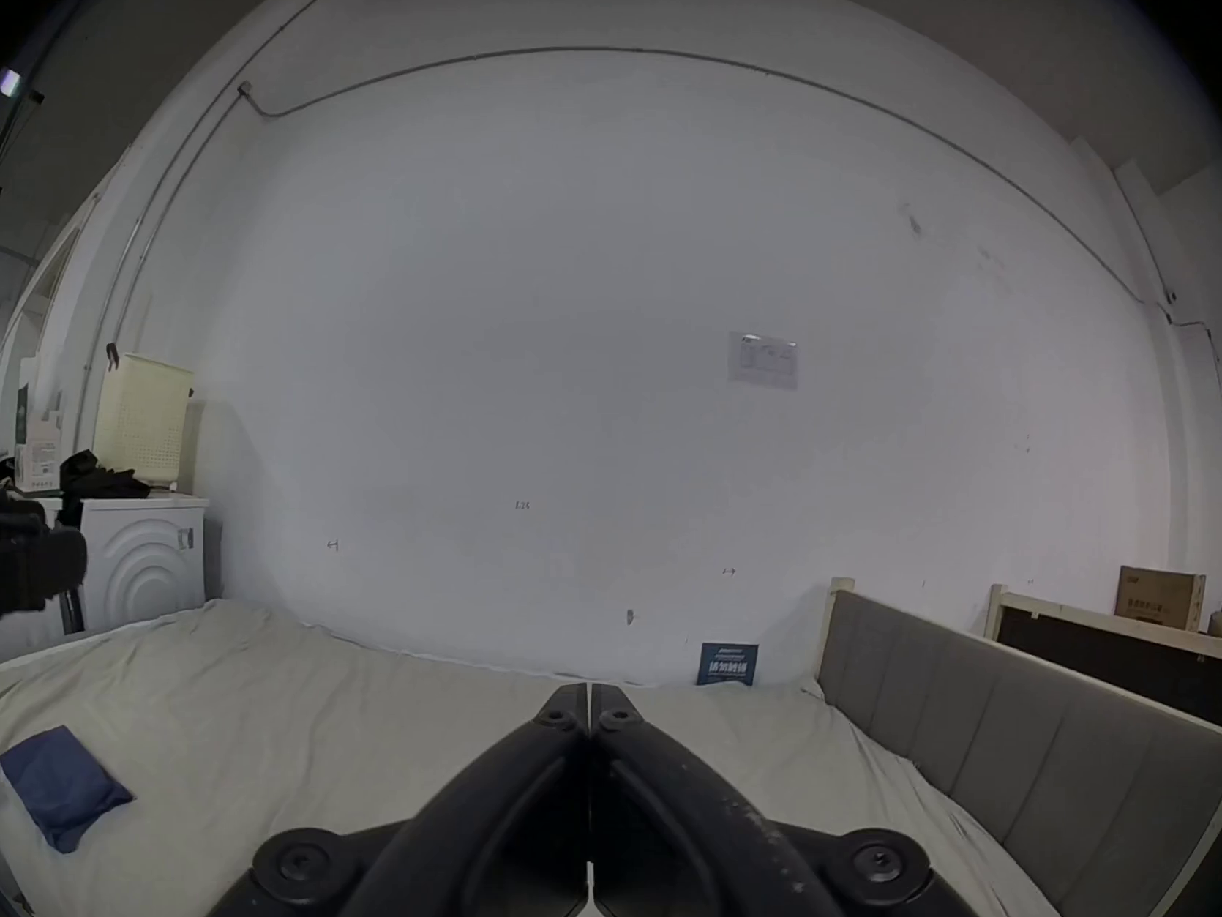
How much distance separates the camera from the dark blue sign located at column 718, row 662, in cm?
about 115.1 centimeters
